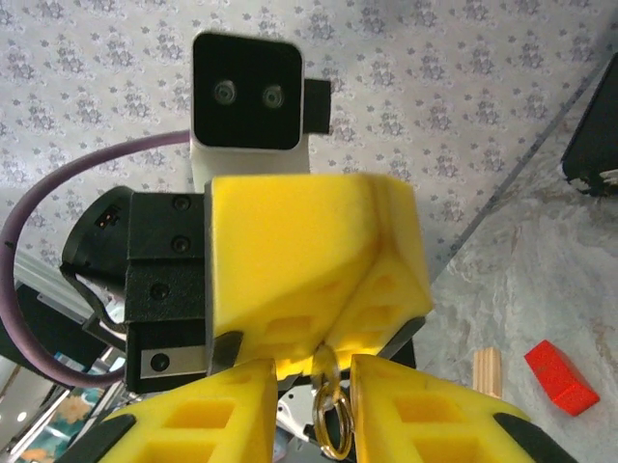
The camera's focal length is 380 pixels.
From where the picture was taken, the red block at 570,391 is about 33 cm away.
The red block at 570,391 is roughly 4 cm across.
